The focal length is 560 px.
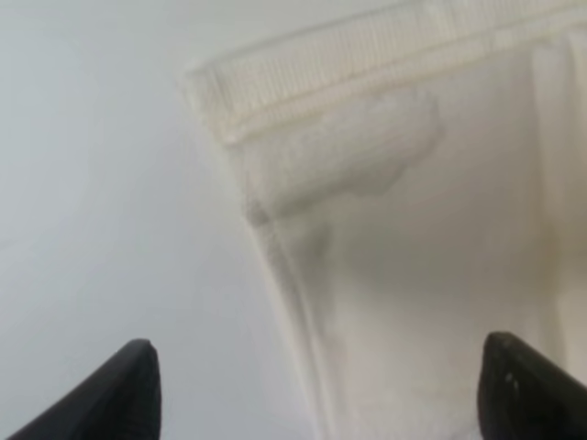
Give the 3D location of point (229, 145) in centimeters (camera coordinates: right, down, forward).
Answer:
(-1.7, -2.0, 15.6)

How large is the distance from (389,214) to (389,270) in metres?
0.018

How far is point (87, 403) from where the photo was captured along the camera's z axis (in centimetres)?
8.6

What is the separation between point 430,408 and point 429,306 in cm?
3.8

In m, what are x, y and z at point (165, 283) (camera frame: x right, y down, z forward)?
(-0.037, 0.019, 0.164)

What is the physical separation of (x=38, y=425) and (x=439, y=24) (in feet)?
0.432

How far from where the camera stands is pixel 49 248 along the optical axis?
0.525ft

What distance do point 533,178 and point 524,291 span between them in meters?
0.037

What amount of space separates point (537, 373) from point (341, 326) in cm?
9.3

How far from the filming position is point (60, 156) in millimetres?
151

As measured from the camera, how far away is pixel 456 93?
0.513 ft

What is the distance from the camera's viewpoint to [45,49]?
0.466 ft

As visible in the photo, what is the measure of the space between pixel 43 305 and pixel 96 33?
80mm

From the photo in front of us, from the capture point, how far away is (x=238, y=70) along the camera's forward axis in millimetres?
152

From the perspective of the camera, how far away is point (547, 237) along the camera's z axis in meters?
0.174

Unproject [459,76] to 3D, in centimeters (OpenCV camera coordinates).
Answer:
(4.6, -3.9, 15.5)

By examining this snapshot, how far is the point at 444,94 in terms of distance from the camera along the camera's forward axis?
0.512ft

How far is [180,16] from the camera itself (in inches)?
5.56
